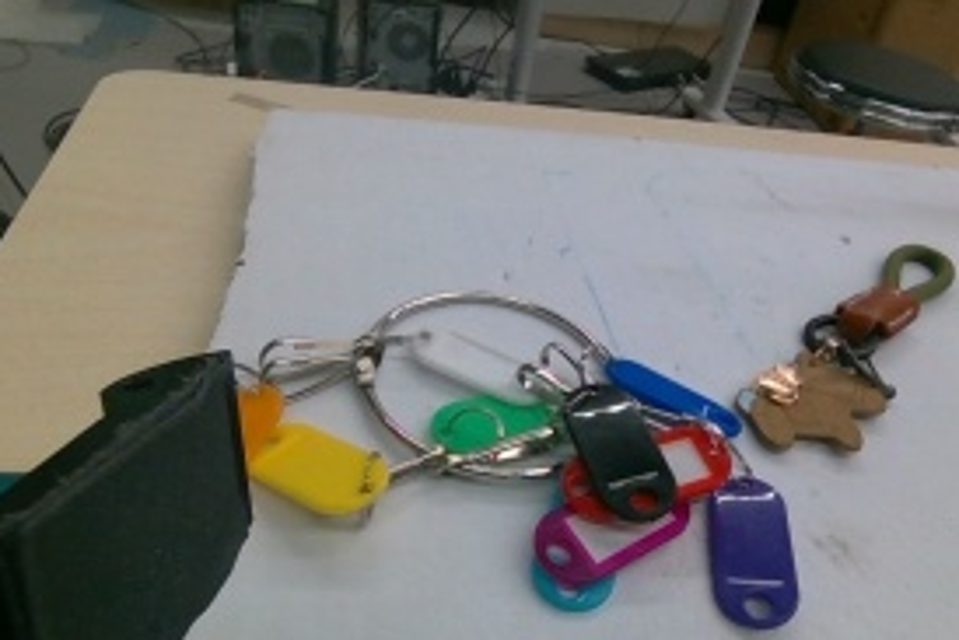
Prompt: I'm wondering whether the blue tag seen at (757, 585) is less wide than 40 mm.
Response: Yes.

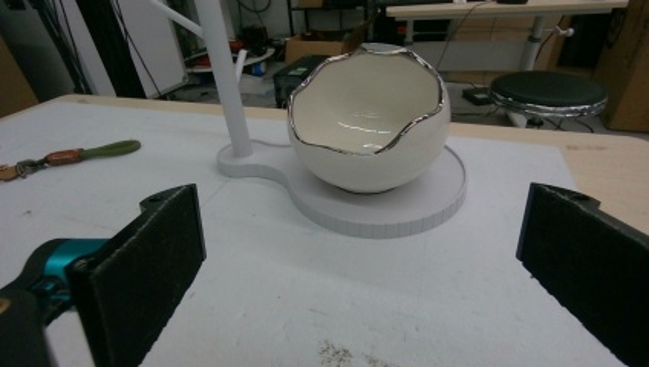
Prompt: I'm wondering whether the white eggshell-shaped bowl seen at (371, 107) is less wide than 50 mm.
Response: No.

